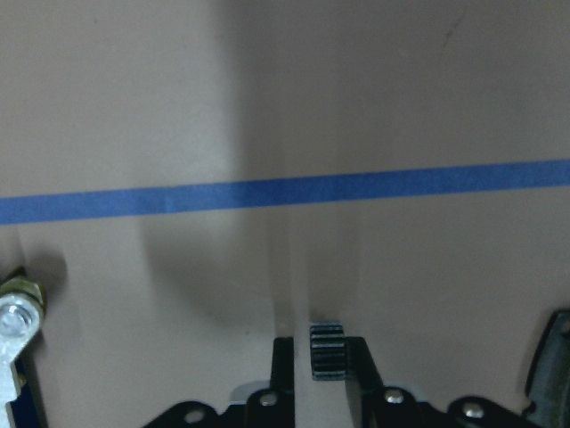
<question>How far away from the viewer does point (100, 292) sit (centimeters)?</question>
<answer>15.7</answer>
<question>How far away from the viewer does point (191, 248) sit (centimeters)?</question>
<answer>15.3</answer>
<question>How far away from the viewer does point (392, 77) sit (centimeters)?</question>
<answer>14.0</answer>
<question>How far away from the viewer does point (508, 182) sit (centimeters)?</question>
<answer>15.2</answer>
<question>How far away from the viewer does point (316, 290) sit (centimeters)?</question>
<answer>16.0</answer>
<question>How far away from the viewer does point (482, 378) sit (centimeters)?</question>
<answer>17.5</answer>
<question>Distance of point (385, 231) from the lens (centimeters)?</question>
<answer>15.5</answer>
